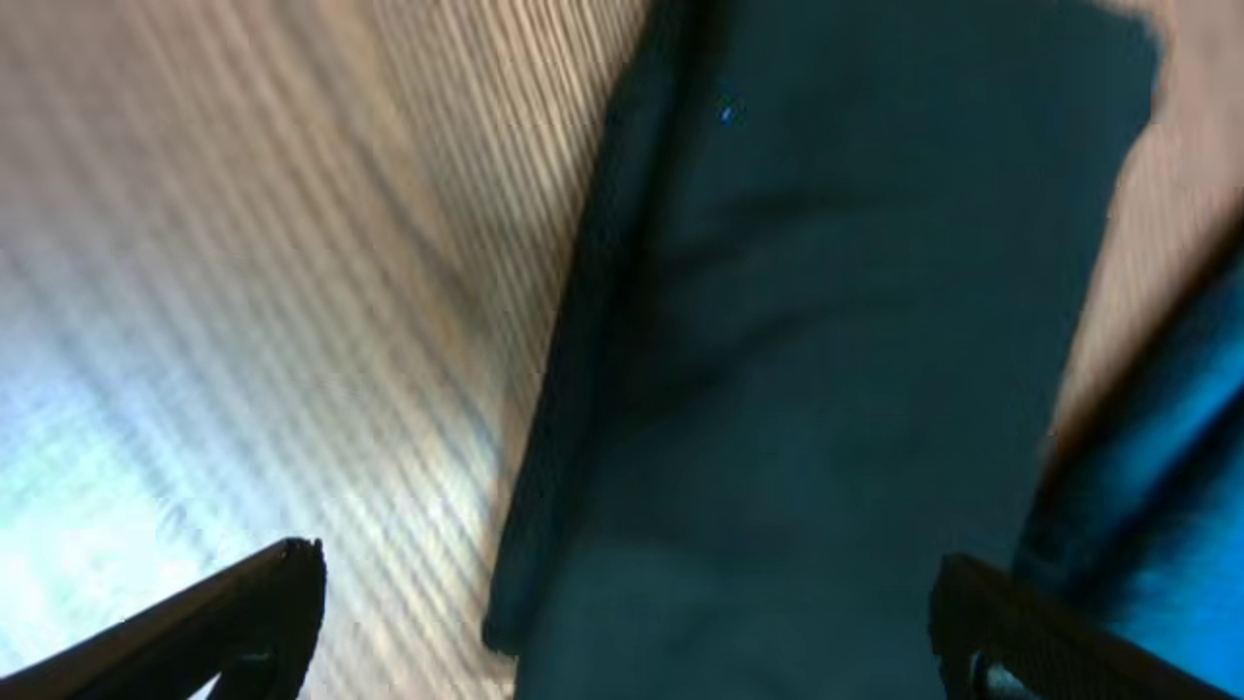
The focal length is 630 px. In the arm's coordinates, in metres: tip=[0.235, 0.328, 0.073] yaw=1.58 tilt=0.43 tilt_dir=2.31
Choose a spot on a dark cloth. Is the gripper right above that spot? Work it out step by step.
Dark cloth: at (865, 148)
Going straight down, the gripper lands at: (521, 420)
Gap right in the picture ≈ 0.108 m
Gap up in the picture ≈ 0.079 m
Picture right, in the arm's axes = (cos(yaw), sin(yaw)) = (cos(1.58), sin(1.58)) = (-0.009, 1.000)
Picture up, in the arm's axes = (-sin(yaw), cos(yaw)) = (-1.000, -0.009)
Move = gap right × picture right + gap up × picture up = 0.108 × (-0.009, 1.000) + 0.079 × (-1.000, -0.009) = (-0.080, 0.107) m
Target = tip + move = (0.235, 0.328) + (-0.080, 0.107) = (0.155, 0.435) m
Distance to move = √((-0.080)² + 0.107²) = 0.134 m
Lined up (within 0.02 m)? 0.134 ≥ 0.02, so no
